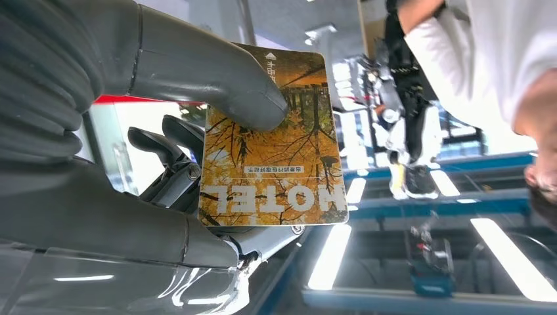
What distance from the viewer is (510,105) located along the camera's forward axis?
0.73 meters

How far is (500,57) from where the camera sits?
0.71 metres

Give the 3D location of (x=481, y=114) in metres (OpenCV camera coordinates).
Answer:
(0.562, -0.129, 0.773)

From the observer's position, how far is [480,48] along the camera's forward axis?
716 millimetres

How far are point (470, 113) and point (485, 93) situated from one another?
0.06 m

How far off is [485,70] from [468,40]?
9.0cm

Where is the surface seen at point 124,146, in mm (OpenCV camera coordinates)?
(-1680, -159, 3082)

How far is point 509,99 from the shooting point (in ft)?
2.37

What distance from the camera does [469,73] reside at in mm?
742

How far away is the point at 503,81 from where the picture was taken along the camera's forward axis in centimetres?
71.7

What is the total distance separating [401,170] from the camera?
6.891 ft

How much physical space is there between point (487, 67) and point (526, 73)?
0.274 feet

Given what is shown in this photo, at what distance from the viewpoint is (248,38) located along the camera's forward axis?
6.286ft

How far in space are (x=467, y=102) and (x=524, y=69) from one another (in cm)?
13.4

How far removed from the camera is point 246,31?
6.229 feet

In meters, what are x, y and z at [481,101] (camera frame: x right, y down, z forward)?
(0.545, -0.160, 0.750)
